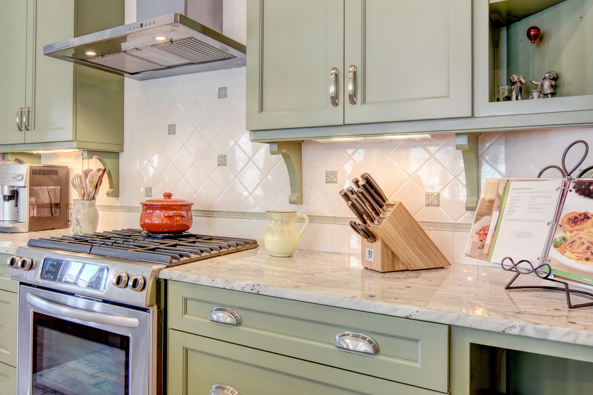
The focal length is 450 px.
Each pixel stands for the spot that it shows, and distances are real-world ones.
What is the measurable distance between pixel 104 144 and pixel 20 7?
94 centimetres

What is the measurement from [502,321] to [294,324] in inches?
20.7

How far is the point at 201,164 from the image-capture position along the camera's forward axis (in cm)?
228

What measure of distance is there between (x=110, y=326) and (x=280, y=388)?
0.65 m

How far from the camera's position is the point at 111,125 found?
2.44 metres

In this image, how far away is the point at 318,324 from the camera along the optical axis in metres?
1.24

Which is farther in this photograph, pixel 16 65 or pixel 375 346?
pixel 16 65

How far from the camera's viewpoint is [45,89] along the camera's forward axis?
7.63 ft

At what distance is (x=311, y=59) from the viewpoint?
5.29 feet

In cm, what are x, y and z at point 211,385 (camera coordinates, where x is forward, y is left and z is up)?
(143, 27, -59)

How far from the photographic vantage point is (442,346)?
1084 millimetres

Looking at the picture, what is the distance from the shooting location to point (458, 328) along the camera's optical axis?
1085mm

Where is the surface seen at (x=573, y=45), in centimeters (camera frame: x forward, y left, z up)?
(140, -83, 46)

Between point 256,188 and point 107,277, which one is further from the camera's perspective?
point 256,188

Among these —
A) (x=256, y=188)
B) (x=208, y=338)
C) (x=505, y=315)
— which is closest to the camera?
(x=505, y=315)

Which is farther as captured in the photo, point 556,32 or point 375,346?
point 556,32

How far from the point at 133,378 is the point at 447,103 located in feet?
4.46

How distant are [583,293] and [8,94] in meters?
2.83

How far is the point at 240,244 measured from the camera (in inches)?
75.6

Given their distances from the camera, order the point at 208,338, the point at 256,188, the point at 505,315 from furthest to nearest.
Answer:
1. the point at 256,188
2. the point at 208,338
3. the point at 505,315

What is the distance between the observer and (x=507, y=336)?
3.40ft

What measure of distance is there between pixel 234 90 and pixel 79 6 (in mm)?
955

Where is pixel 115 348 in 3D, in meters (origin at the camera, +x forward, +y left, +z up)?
(1.57, 0.63, -0.53)
